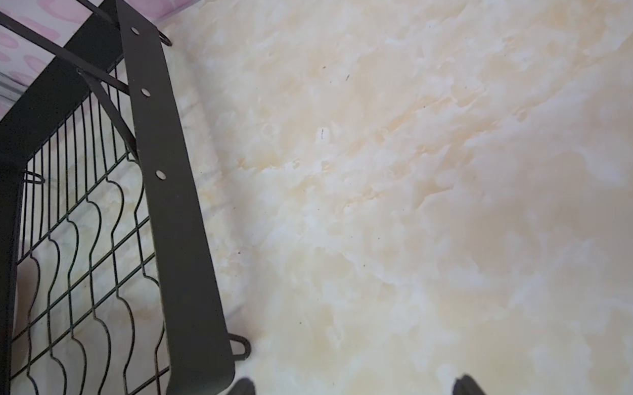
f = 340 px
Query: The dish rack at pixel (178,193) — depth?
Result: 280 millimeters
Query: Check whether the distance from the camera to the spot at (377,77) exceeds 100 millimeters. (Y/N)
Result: Y
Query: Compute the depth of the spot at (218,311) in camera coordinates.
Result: 244 millimeters
